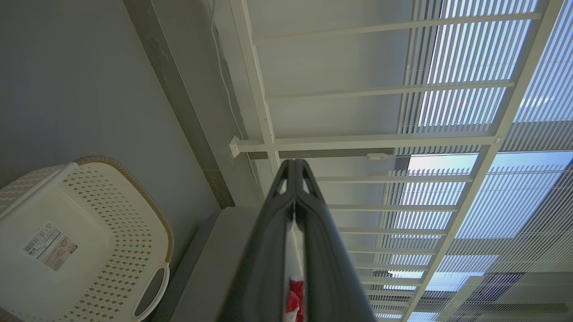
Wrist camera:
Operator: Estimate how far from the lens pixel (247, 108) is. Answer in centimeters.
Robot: 101.8 centimeters
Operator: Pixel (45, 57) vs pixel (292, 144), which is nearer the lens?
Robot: pixel (45, 57)
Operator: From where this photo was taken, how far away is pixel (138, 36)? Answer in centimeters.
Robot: 54.3 centimeters
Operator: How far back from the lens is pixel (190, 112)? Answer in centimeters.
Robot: 66.4 centimeters
